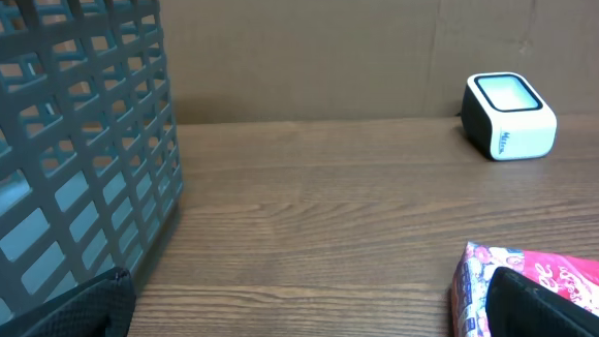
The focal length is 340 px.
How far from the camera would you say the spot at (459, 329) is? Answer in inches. 8.9
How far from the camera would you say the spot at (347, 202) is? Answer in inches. 15.9
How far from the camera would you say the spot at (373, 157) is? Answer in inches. 19.5
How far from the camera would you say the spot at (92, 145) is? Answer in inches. 8.2
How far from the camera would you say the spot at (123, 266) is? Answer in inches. 10.1
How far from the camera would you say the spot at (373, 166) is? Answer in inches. 18.5
